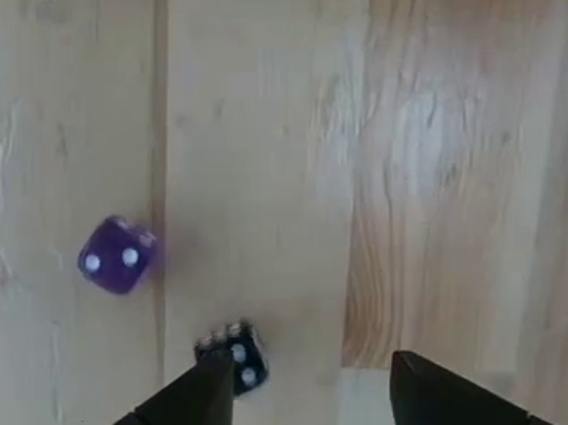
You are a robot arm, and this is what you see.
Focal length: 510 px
Query: With a gradient filter shading the upper part of the frame, which of the small purple die @ (x=119, y=249) or the small black die @ (x=235, y=338) receives heavier shading?
Result: the small purple die
Query: For someone opposite the camera, to bring the small black die @ (x=235, y=338) closer to the small purple die @ (x=119, y=249), should I say move it to your right or left?
Result: right
Query: If I want a cropped picture showing the small black die @ (x=235, y=338) without the small purple die @ (x=119, y=249), should I cut from the left or right side?
Result: left
Query: Reading the photo row by row from the top, which of the small purple die @ (x=119, y=249) or the small black die @ (x=235, y=338) would you reach first?
Result: the small purple die
